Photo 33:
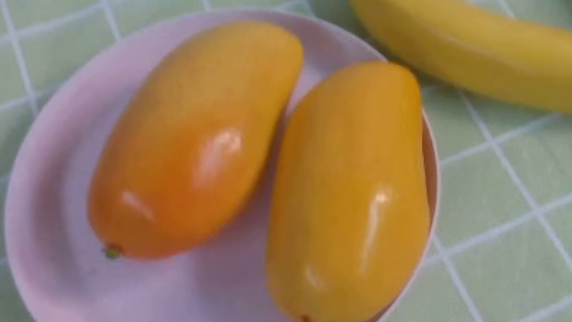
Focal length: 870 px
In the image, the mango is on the left.
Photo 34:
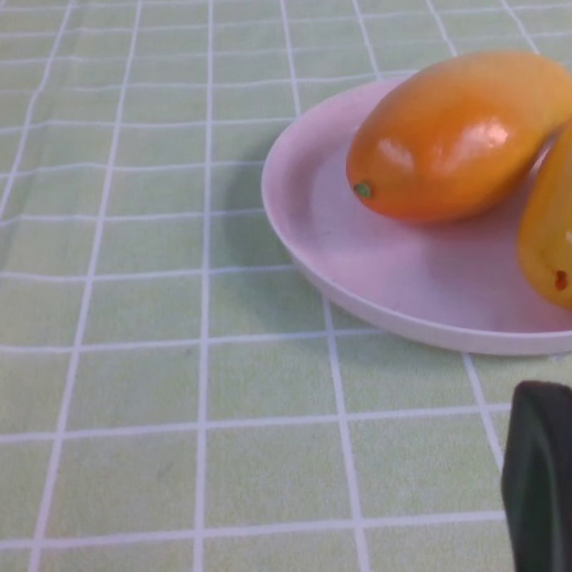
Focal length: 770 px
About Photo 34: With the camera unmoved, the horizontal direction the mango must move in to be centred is left.
